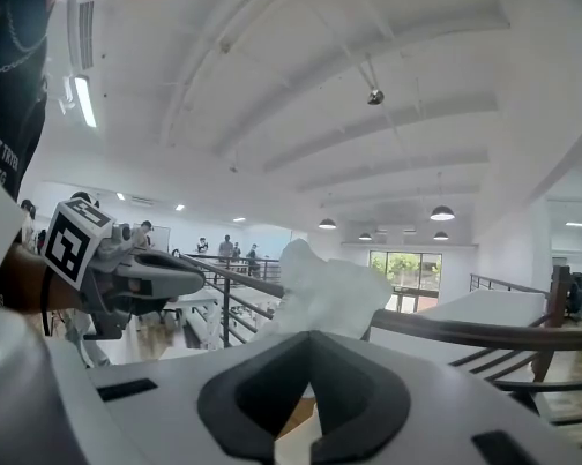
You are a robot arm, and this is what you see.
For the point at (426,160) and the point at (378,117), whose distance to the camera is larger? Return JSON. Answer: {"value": "point at (426,160)"}
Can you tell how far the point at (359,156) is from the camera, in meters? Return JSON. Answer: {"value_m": 4.02}
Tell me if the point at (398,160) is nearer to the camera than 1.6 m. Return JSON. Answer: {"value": false}
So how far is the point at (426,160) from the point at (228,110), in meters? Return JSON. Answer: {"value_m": 4.50}
